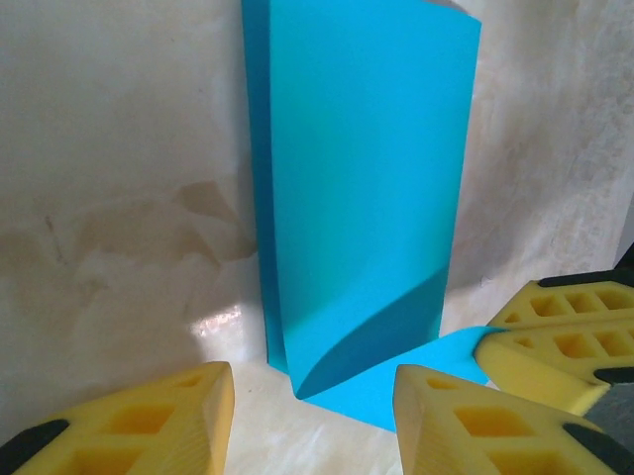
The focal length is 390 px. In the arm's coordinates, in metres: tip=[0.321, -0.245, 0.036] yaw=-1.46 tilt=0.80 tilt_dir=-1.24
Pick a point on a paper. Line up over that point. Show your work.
Paper: pixel (362, 86)
Where the gripper would land: (262, 349)
Error right in the image ≈ 0.033 m
Error up in the image ≈ 0.069 m
Image right, in the arm's axes = (cos(yaw), sin(yaw)) = (cos(-1.46), sin(-1.46)) = (0.111, -0.994)
Image up, in the arm's axes = (-sin(yaw), cos(yaw)) = (0.994, 0.111)
Move = error right × image right + error up × image up = 0.033 × (0.111, -0.994) + 0.069 × (0.994, 0.111) = (0.072, -0.025) m
Target = tip + move = (0.321, -0.245) + (0.072, -0.025) = (0.393, -0.270) m
Distance to move = √(0.072² + (-0.025)²) = 0.076 m
Lined up before moving (within 0.02 m)? 0.076 ≥ 0.02, so no
